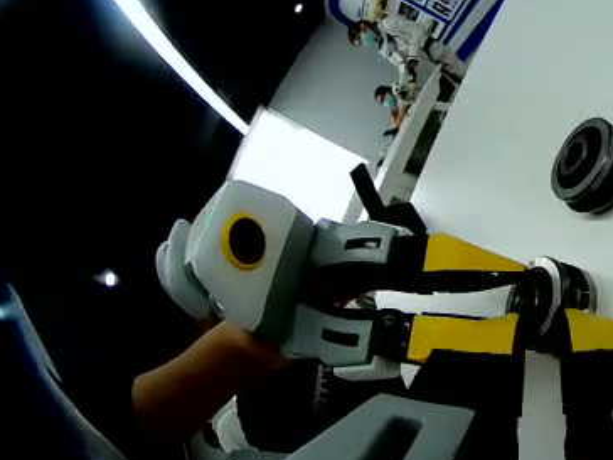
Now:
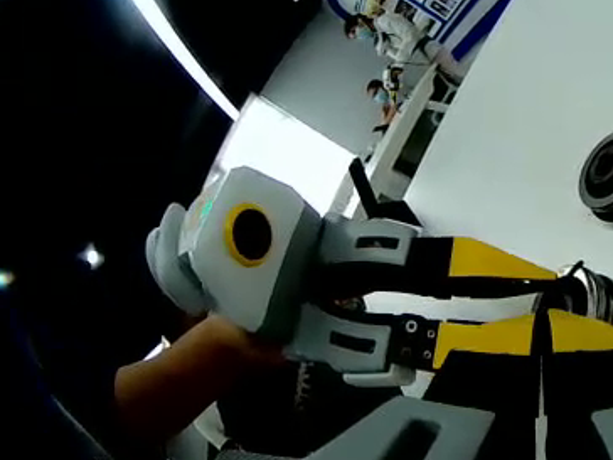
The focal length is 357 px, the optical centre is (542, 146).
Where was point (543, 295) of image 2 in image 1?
[516, 287]
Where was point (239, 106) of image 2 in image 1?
[249, 120]
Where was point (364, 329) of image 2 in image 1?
[350, 324]
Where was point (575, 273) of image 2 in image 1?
[542, 264]
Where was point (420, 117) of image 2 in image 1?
[428, 118]
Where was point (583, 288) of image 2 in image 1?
[549, 279]
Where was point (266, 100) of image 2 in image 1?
[276, 112]
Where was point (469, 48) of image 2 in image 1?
[473, 46]
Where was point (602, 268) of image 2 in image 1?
[571, 259]
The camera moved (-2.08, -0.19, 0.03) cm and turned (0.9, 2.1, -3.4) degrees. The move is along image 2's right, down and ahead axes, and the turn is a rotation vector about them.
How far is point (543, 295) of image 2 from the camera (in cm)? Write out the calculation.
Match in image 1: (516, 287)
Lens distortion: too large to triangulate
Estimated depth: about 14.2 cm
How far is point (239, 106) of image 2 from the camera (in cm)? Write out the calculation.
Match in image 1: (249, 120)
Lens distortion: too large to triangulate
Estimated depth: about 298.1 cm
